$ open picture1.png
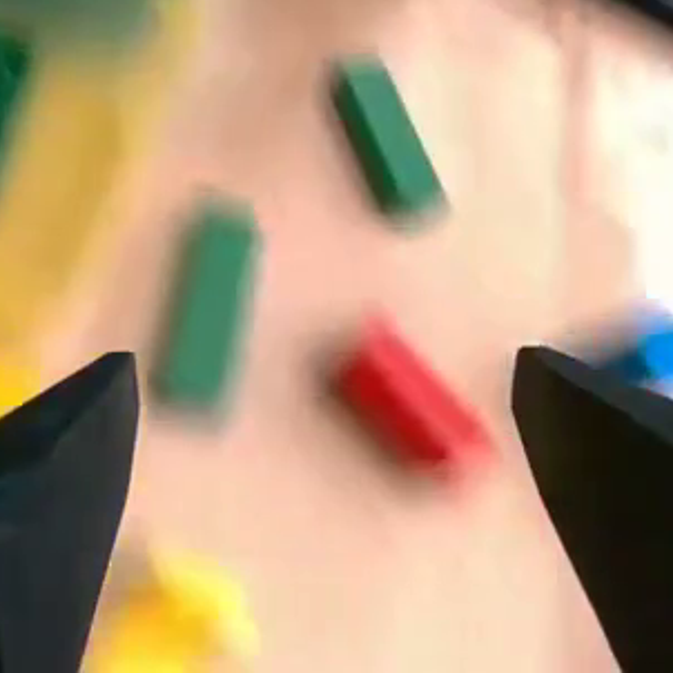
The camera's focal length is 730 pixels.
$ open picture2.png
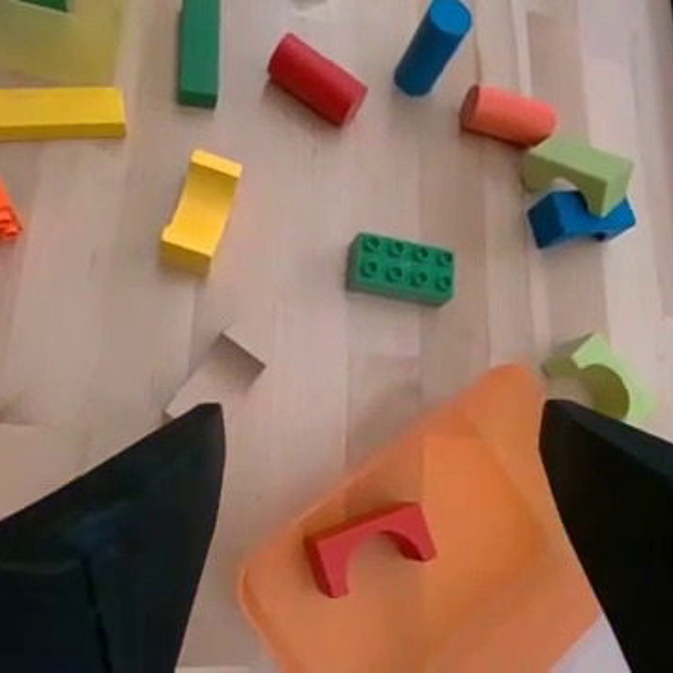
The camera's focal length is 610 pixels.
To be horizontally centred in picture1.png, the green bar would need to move right.
